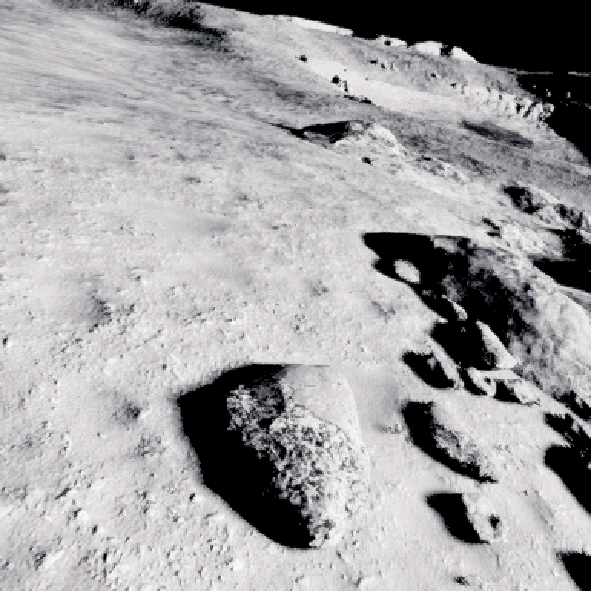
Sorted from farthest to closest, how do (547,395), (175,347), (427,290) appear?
1. (427,290)
2. (547,395)
3. (175,347)

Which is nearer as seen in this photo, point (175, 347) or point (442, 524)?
point (442, 524)

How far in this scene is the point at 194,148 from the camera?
13017 mm

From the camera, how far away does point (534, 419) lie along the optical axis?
6.62m

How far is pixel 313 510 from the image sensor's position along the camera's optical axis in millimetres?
3369

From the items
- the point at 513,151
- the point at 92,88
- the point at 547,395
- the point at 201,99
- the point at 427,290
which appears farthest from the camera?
the point at 513,151

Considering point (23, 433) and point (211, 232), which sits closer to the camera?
point (23, 433)

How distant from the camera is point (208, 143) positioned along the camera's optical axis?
47.6ft

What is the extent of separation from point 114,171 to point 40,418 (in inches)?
242

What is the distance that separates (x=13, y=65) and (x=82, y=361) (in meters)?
16.2

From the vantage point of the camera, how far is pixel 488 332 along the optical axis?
7832 millimetres

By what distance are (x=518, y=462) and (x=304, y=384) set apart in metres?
2.92

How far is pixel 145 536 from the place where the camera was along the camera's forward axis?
3.05 metres

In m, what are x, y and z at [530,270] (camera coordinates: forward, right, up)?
(9.94, 4.92, 0.49)

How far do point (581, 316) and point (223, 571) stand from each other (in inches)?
335

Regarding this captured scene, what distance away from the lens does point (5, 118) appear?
9398mm

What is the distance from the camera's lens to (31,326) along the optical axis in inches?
173

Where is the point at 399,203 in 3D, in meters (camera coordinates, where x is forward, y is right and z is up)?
(17.87, 3.84, 3.26)

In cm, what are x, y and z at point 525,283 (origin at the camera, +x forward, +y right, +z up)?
(936, 455, 23)

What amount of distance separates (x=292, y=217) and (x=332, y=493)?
24.5 feet

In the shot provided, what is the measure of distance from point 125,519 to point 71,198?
17.1 ft

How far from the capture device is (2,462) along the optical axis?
10.4 ft

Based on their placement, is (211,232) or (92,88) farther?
(92,88)
